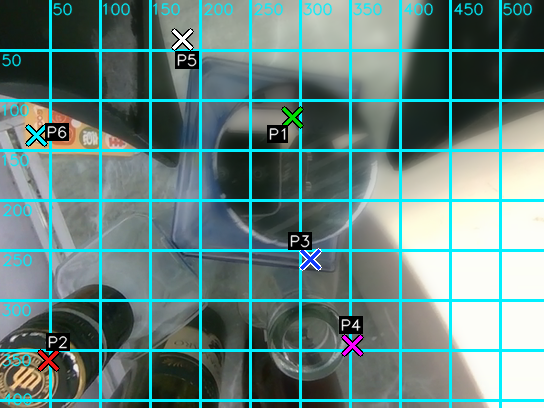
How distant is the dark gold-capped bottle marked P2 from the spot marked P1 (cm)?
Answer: 9.9
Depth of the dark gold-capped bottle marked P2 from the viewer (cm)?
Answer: 10.3
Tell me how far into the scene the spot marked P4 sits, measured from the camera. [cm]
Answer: 39.9
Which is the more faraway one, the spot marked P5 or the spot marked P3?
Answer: spot marked P5
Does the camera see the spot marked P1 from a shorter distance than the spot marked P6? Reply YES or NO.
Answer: YES.
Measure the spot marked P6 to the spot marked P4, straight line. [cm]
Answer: 39.0
